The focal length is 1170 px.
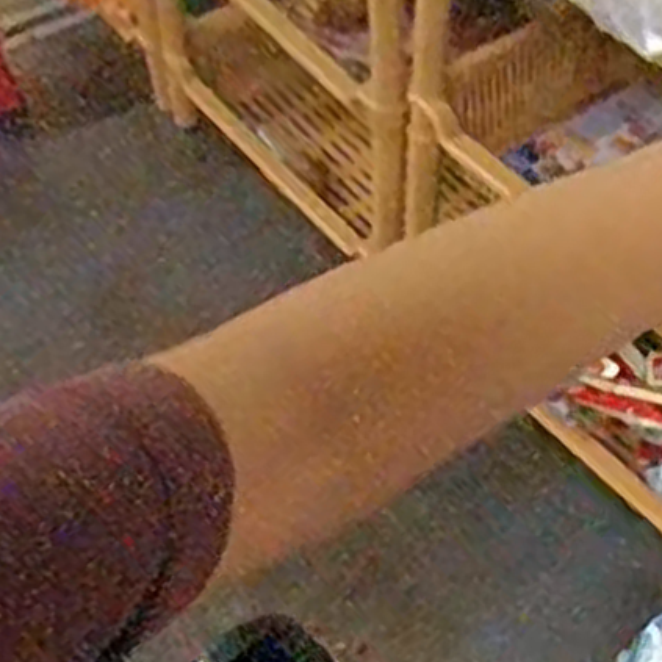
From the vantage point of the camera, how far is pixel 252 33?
0.926 m

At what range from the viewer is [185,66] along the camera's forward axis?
0.935 meters

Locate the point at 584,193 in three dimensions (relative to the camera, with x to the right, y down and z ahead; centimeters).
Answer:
(7.3, -3.9, 33.7)

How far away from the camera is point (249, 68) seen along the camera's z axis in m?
0.933

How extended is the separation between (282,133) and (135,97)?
140mm

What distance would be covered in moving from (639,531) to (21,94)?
625mm

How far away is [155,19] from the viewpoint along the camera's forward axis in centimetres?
90.6

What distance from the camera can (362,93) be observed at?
2.302 ft

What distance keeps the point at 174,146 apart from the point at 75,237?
0.119m

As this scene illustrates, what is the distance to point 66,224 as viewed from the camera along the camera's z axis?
1.014 meters

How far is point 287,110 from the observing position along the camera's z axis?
946mm

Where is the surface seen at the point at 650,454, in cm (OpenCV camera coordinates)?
(19.7, 7.6, 70.6)

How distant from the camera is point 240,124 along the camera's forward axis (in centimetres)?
95.8

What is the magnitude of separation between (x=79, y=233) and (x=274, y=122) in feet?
0.648

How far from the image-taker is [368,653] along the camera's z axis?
653 millimetres

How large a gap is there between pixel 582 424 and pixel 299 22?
1.099ft

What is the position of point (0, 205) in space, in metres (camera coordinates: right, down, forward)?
(-0.274, -0.102, 1.010)
